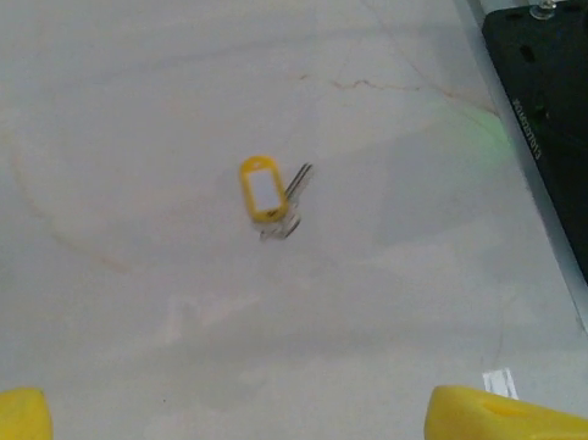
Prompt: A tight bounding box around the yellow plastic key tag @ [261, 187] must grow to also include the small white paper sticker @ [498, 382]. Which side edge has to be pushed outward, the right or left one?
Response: right

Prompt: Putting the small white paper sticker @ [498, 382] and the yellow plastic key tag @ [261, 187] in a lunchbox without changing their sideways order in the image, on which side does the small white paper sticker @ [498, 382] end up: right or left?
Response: right

